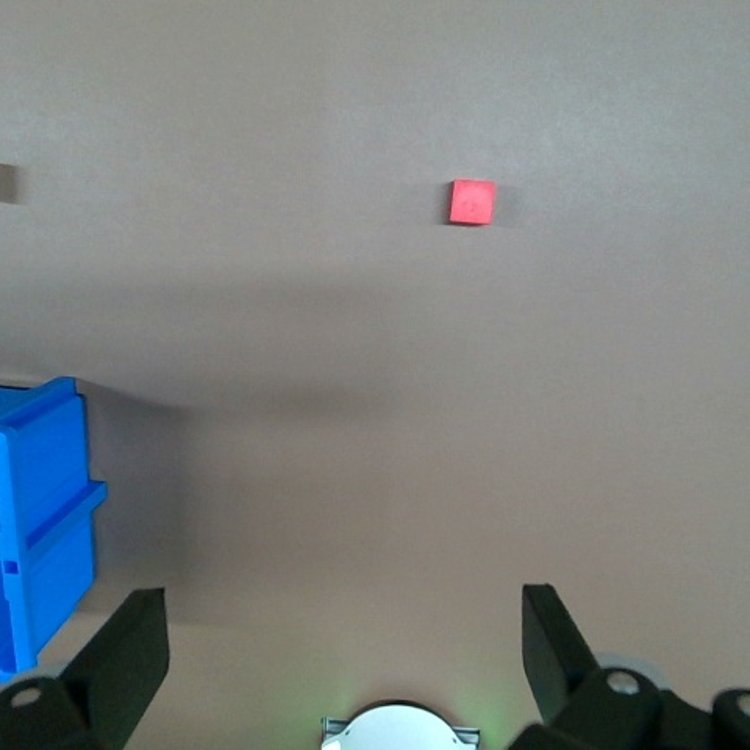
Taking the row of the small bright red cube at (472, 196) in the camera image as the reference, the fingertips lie below it.
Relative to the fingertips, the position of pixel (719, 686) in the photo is lower.
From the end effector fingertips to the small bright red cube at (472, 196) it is 42.1 centimeters.
